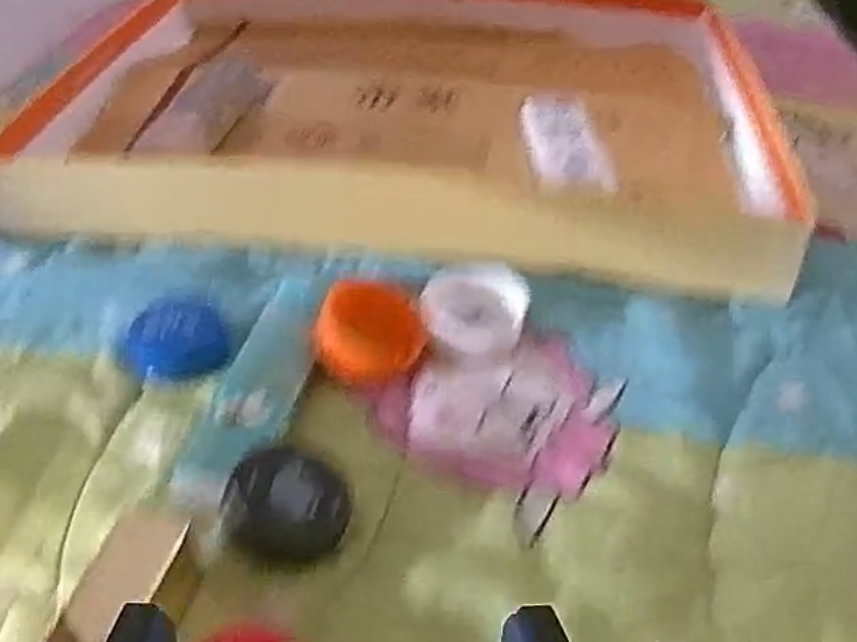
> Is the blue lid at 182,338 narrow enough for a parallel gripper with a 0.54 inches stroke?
no
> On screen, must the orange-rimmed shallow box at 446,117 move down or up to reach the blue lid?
down
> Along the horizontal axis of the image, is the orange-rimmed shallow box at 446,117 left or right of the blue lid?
right
